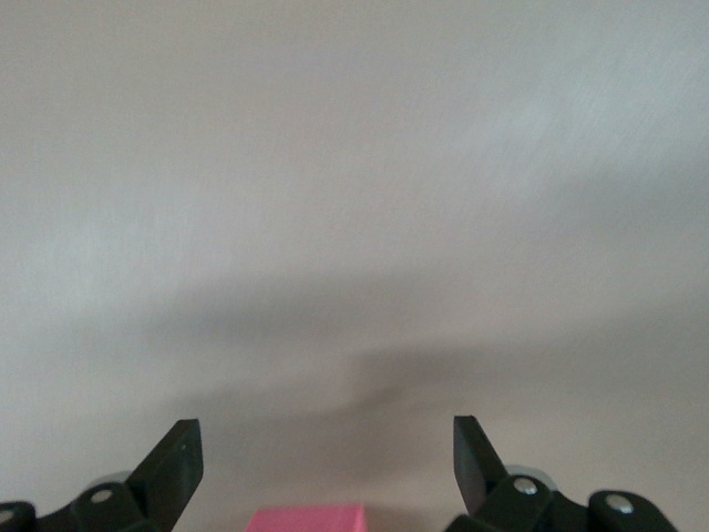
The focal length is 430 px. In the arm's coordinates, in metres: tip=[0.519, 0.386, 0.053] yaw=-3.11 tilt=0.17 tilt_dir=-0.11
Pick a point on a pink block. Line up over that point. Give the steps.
Pink block: at (314, 514)
Spot straight below the gripper: (352, 375)
Error right in the picture ≈ -0.020 m
Error up in the picture ≈ -0.075 m
Picture right, in the arm's axes = (cos(yaw), sin(yaw)) = (cos(-3.11), sin(-3.11)) = (-1.000, -0.032)
Picture up, in the arm's axes = (-sin(yaw), cos(yaw)) = (0.032, -1.000)
Move = error right × picture right + error up × picture up = -0.020 × (-1.000, -0.032) + (-0.075) × (0.032, -1.000) = (0.018, 0.076) m
New position = tip + move = (0.519, 0.386) + (0.018, 0.076) = (0.537, 0.462) m
Distance to move = √(0.018² + 0.076²) = 0.078 m
Lined up before the move (within 0.02 m)? 0.078 ≥ 0.02, so no
